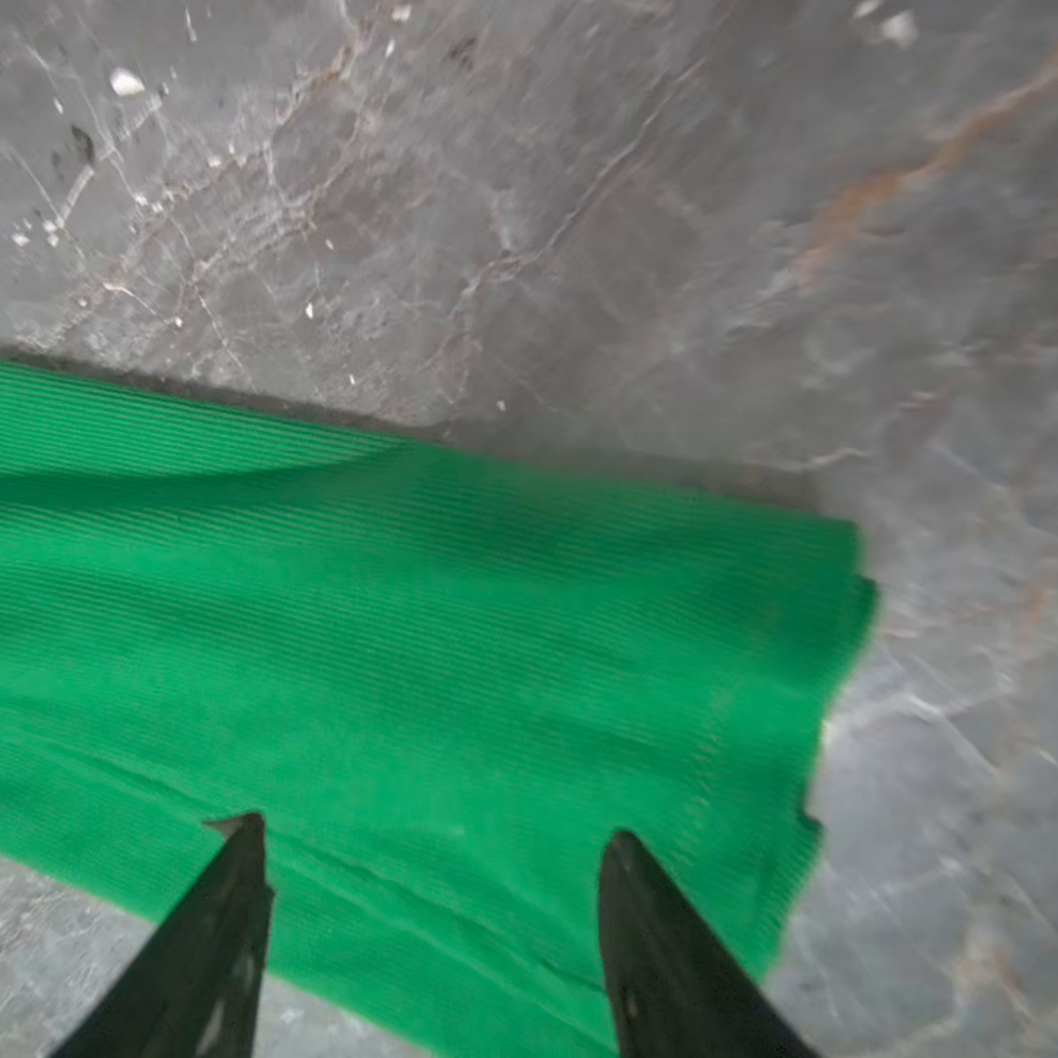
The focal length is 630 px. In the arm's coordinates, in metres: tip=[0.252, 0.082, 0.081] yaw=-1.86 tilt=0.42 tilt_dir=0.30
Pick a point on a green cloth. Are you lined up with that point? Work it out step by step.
Green cloth: pixel (92, 613)
Going straight down, the gripper lands at: (496, 683)
Gap right in the image ≈ -0.113 m
Gap up in the image ≈ 0.010 m
Image right, in the arm's axes = (cos(yaw), sin(yaw)) = (cos(-1.86), sin(-1.86)) = (-0.285, -0.958)
Image up, in the arm's axes = (-sin(yaw), cos(yaw)) = (0.958, -0.285)
Move = gap right × image right + gap up × image up = -0.113 × (-0.285, -0.958) + 0.010 × (0.958, -0.285) = (0.042, 0.105) m
Goal = tip + move = (0.252, 0.082) + (0.042, 0.105) = (0.294, 0.187) m
Distance to move = √(0.042² + 0.105²) = 0.113 m
Lined up (within 0.02 m)? 0.113 ≥ 0.02, so no
